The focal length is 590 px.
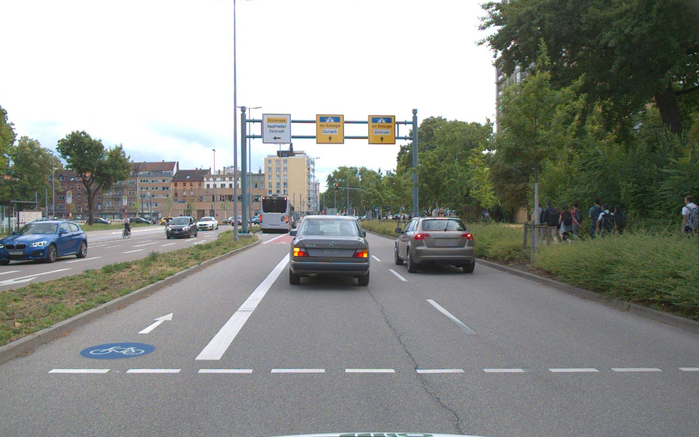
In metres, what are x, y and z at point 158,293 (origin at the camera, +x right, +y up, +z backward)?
(-3.56, -1.36, -10.67)

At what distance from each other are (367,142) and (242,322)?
1145 inches

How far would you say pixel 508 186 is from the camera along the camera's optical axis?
1953 inches

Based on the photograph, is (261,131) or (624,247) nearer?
(624,247)

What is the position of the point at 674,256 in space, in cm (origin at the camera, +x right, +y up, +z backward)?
(496, -62, -914)

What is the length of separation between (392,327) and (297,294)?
3.42 metres

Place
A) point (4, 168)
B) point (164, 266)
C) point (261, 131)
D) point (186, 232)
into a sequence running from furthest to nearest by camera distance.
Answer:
1. point (4, 168)
2. point (186, 232)
3. point (261, 131)
4. point (164, 266)

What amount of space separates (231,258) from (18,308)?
416 inches

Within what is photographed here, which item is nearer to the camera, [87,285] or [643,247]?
[643,247]

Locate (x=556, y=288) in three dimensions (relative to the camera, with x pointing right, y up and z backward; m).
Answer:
(4.18, -1.45, -12.20)

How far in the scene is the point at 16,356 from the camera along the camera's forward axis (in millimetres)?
5941

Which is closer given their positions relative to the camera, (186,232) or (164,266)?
(164,266)

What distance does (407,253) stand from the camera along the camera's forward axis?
16282mm

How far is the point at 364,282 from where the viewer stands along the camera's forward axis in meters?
12.0

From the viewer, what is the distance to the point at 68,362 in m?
5.89

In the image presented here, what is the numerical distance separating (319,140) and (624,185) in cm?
1897

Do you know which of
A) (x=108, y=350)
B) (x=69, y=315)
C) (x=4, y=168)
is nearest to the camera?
(x=108, y=350)

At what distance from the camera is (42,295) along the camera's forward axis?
31.4 feet

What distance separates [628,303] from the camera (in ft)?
31.7

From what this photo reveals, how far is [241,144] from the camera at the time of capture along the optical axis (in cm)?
3579

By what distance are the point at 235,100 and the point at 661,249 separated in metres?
24.6

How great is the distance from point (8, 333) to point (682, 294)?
8.72 metres

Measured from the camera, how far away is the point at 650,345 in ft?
22.6
